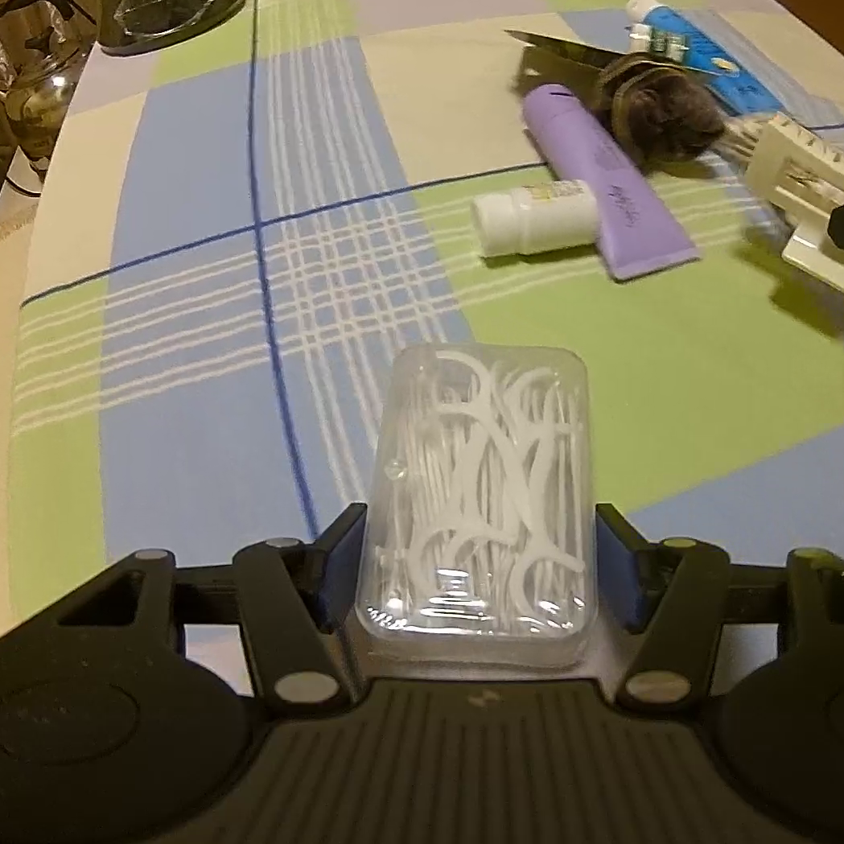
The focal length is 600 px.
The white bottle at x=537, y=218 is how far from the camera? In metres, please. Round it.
Maybe 0.22 m.
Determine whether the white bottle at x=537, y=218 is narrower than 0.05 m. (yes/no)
yes
